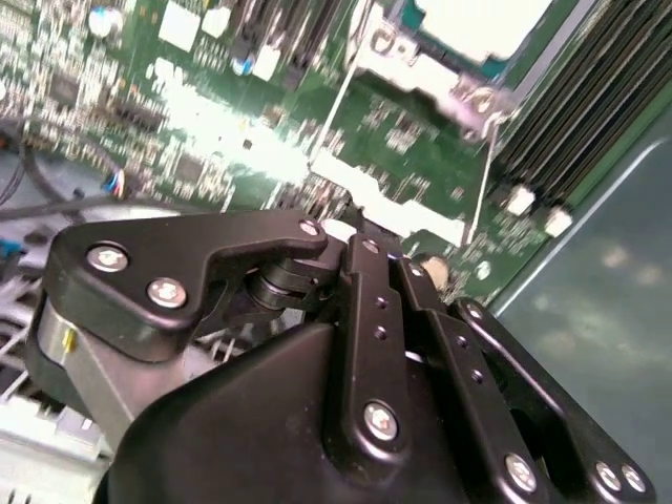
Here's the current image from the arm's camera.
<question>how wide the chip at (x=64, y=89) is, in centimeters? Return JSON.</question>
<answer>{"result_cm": 1.2}</answer>
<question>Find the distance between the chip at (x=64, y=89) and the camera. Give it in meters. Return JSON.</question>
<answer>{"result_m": 0.172}</answer>
